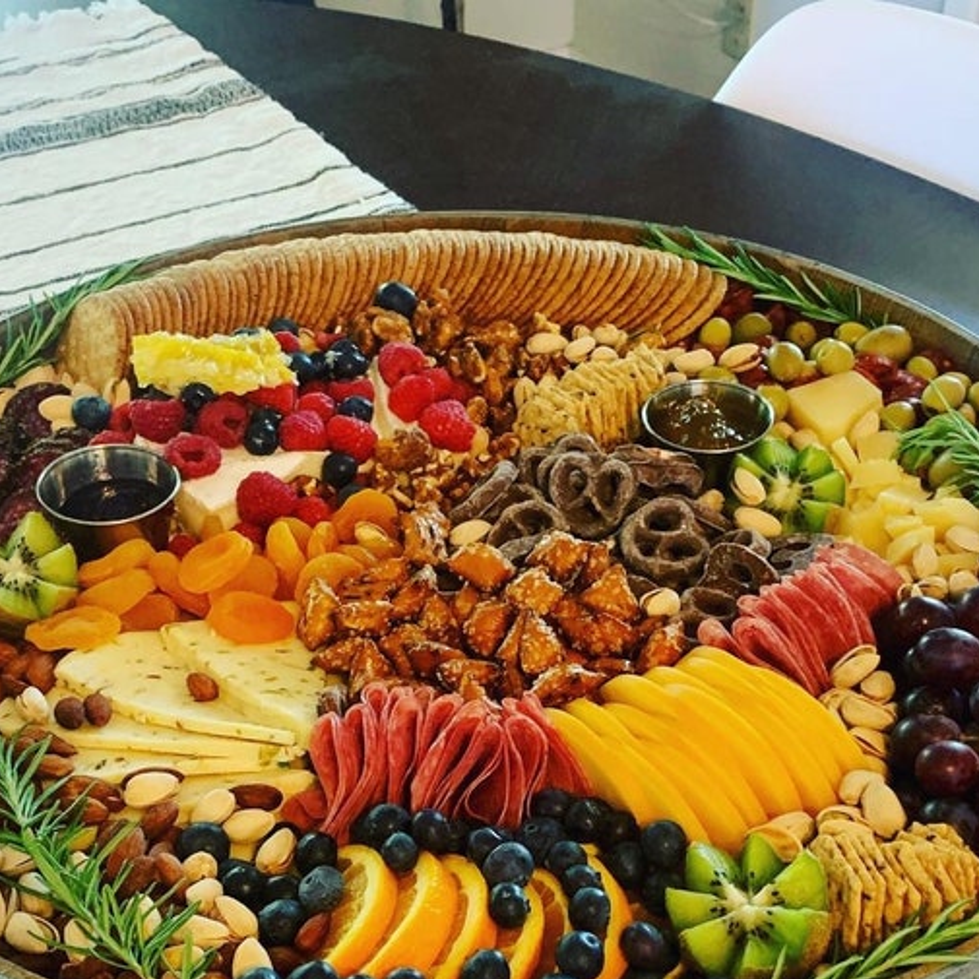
<question>Of the cheese wedge at [169, 691] and the orange slice at [361, 908], which sits deeper in the scene? Format: JSON</question>
<answer>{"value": "cheese wedge"}</answer>
<question>please estimate depth for the kiwi slice at [751, 914]
In cm, please. Format: JSON</question>
<answer>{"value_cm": 82.4}</answer>
<question>what depth is the rosemary sprig at [908, 950] at
In cm, please. Format: JSON</question>
<answer>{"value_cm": 80.5}</answer>
<question>Straight-line distance, the orange slice at [361, 908] to the kiwi slice at [751, 914] (cm)? Format: JSON</question>
<answer>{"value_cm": 13.7}</answer>
<question>Checking: how far is the point at [251, 603] from my camera right now (cm)? Format: JSON</question>
<answer>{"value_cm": 101.7}</answer>
<question>Depth to the point at [601, 503], please. In cm, please. Format: JSON</question>
<answer>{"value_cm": 105.6}</answer>
